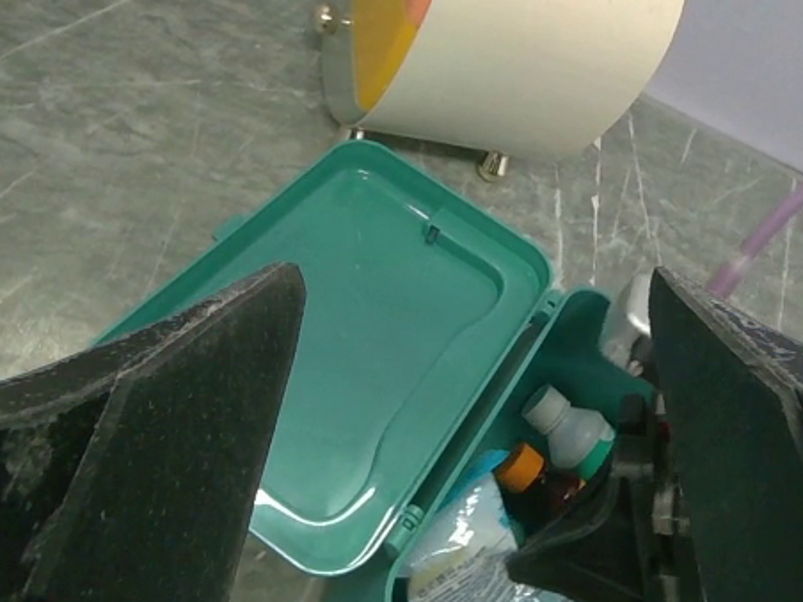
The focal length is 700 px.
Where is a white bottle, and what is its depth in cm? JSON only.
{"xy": [580, 435], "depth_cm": 45.4}
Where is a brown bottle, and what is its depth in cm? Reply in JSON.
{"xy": [535, 489], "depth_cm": 42.9}
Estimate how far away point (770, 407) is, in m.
0.077
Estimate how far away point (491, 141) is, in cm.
50.4
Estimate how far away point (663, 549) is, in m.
0.289
